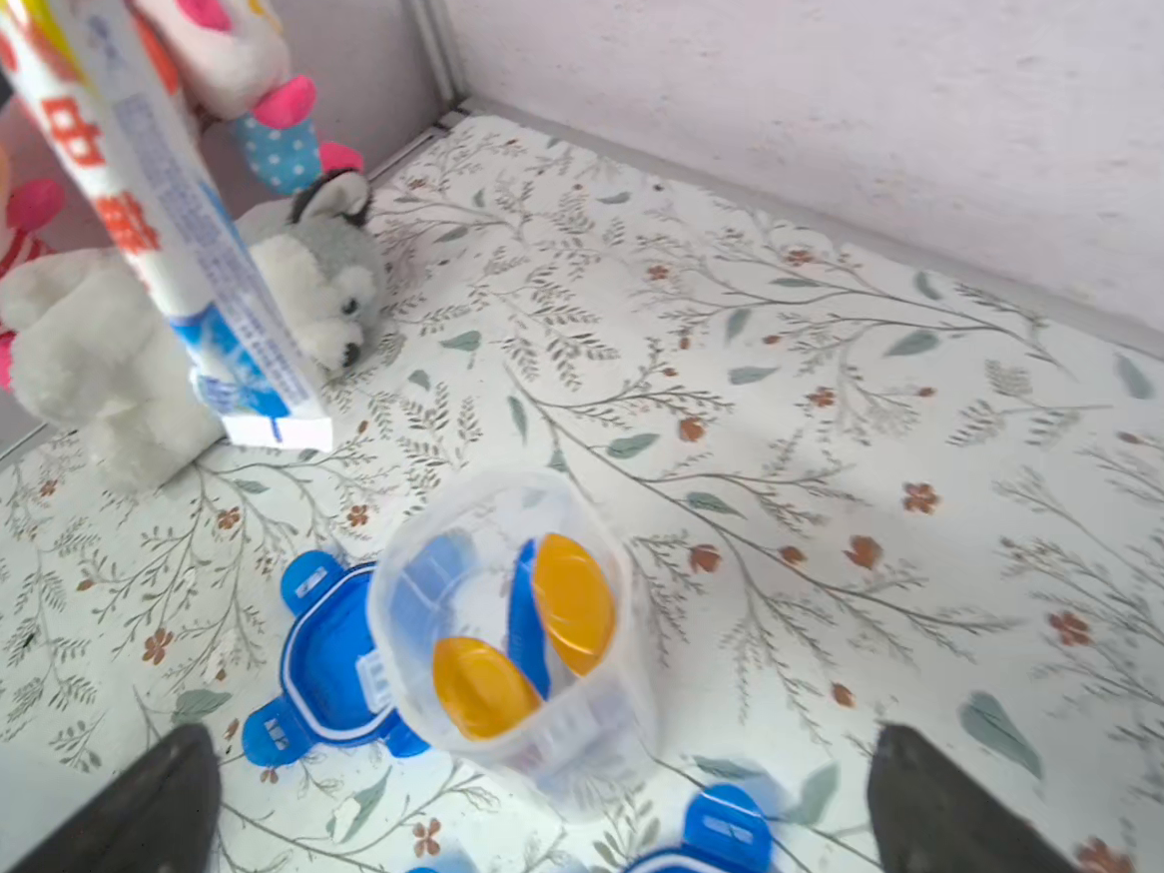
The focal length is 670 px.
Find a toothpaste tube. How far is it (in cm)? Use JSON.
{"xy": [50, 13], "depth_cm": 9.9}
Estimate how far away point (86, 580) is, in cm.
42.2
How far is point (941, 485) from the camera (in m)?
0.332
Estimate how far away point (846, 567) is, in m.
0.319
